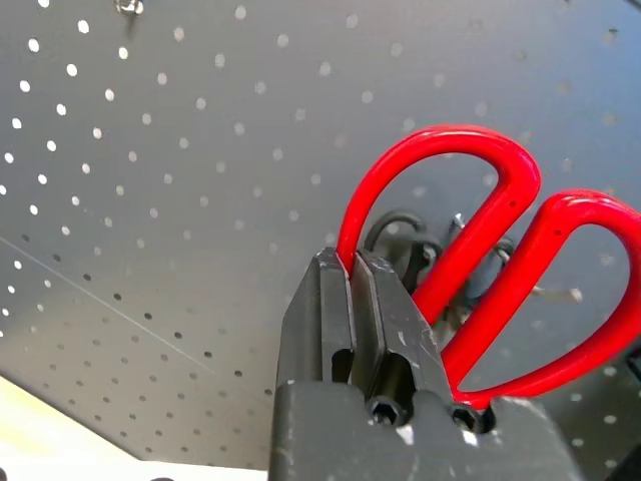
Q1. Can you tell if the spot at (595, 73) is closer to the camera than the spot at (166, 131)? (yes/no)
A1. yes

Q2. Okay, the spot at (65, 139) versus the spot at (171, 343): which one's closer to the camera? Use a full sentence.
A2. Of the spot at (65, 139) and the spot at (171, 343), the one in front from the camera's view is the spot at (65, 139).

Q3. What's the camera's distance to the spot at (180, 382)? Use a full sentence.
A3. The camera sees the spot at (180, 382) at a depth of 281 mm.

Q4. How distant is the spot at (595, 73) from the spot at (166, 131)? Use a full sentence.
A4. Going straight from the spot at (166, 131) to the spot at (595, 73) covers 202 mm.

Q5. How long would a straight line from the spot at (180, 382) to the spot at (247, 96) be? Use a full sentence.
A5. From the spot at (180, 382) to the spot at (247, 96) it is 202 mm.

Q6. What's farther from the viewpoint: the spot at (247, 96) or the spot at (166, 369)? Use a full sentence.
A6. Between the spot at (247, 96) and the spot at (166, 369), the one lying at greater depth is the spot at (166, 369).

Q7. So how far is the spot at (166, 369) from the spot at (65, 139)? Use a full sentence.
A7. The segment joining the spot at (166, 369) and the spot at (65, 139) has a length of 162 mm.

